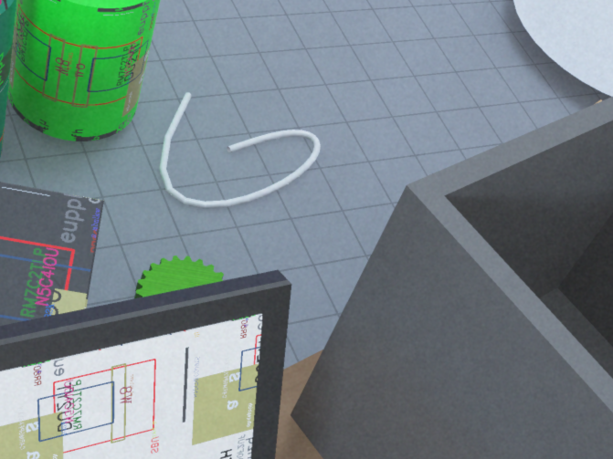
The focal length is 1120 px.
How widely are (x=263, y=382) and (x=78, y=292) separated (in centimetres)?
15.0

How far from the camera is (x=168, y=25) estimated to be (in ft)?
2.304

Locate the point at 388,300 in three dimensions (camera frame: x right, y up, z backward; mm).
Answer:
(33, -29, -450)

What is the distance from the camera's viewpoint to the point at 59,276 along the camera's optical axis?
0.459 metres

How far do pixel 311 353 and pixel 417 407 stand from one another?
0.394 ft

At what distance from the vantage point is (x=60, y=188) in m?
0.595

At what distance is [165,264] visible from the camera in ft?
1.877

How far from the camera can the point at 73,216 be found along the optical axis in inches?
18.92

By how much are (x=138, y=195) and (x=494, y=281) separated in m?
0.264

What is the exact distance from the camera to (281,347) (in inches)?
12.93

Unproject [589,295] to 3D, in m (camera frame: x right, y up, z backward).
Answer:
(0.158, -0.037, -0.624)

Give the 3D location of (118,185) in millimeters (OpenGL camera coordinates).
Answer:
(-102, 24, -607)

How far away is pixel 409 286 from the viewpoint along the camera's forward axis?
0.436 m

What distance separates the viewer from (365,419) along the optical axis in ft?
1.613

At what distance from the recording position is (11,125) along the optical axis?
614mm
